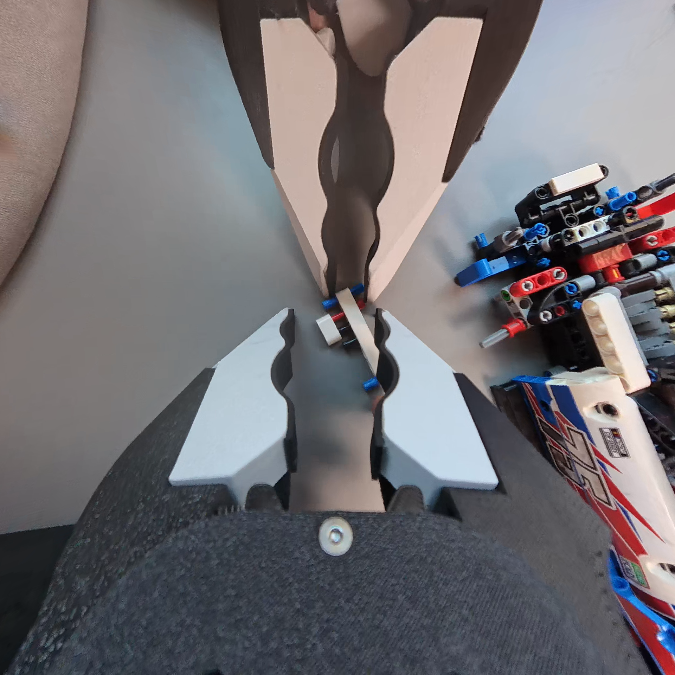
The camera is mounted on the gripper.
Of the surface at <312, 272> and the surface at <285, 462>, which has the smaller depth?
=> the surface at <285, 462>
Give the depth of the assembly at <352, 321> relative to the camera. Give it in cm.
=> 14.8 cm
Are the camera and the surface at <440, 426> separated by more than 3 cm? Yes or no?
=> yes
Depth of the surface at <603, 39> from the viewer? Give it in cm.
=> 17.0 cm
